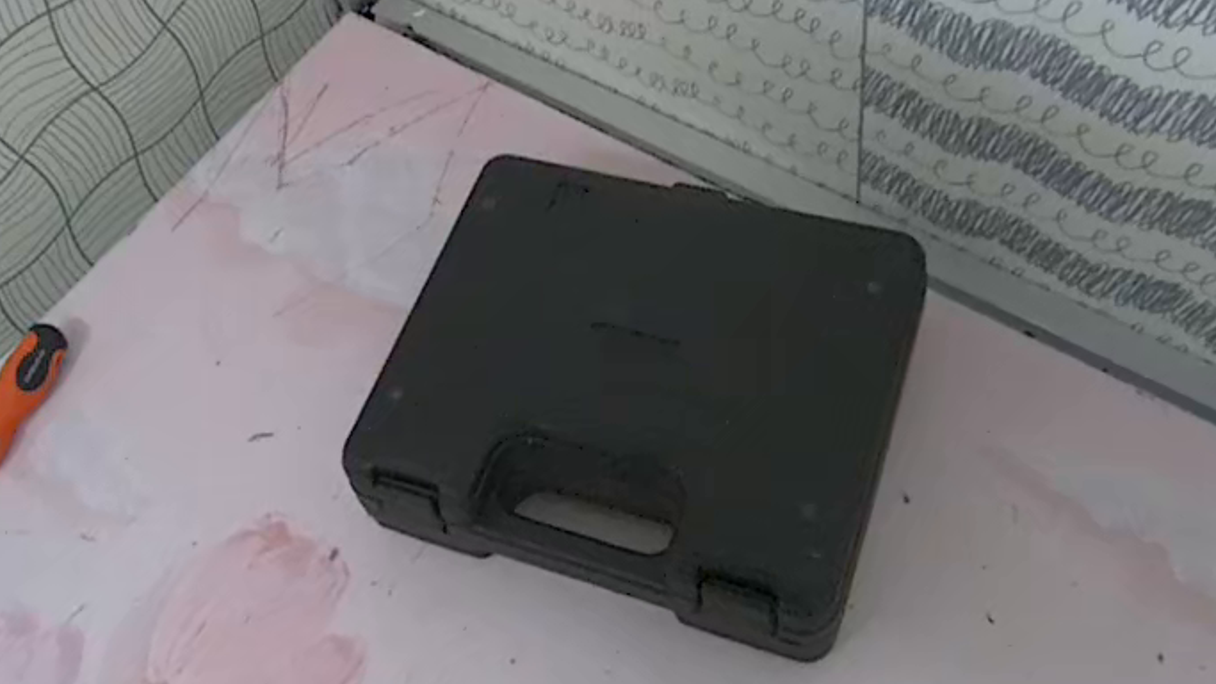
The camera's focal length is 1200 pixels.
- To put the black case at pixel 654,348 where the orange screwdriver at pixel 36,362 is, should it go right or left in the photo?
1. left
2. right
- 1.
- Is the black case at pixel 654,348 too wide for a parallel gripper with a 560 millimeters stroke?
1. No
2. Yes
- 1.
